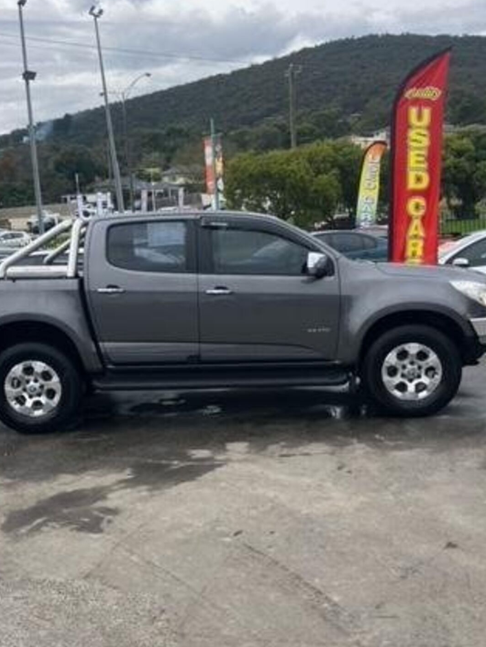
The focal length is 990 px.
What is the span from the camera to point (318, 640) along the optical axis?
4.24 m

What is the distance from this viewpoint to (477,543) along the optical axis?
537 cm

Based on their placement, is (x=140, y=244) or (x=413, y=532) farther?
(x=140, y=244)

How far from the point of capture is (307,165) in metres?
42.7

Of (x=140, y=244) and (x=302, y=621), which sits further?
(x=140, y=244)

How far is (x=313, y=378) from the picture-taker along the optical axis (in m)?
8.40

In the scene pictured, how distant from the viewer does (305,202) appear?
42.2 meters

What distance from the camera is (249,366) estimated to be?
8377 mm

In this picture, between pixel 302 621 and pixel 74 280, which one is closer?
pixel 302 621

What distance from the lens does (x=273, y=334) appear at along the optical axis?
27.3ft

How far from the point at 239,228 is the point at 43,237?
1.91 meters

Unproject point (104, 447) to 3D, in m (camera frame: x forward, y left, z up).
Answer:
(7.92, 1.12, -1.00)

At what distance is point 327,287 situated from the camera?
8.36 metres

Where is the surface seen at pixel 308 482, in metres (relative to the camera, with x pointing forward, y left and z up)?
(6.63, -0.44, -1.07)

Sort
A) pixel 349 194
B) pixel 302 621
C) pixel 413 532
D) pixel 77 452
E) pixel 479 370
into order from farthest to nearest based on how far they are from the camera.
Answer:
pixel 349 194, pixel 479 370, pixel 77 452, pixel 413 532, pixel 302 621

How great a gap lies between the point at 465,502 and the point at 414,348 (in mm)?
2446

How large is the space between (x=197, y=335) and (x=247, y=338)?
0.42m

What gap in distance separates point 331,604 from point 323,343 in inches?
154

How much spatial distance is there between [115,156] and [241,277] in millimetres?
40700

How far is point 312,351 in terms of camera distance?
8372 mm

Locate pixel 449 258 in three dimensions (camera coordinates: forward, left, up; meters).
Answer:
(14.44, -2.97, 0.94)

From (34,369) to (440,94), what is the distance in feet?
29.6

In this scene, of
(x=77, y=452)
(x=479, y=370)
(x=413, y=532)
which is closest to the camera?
(x=413, y=532)
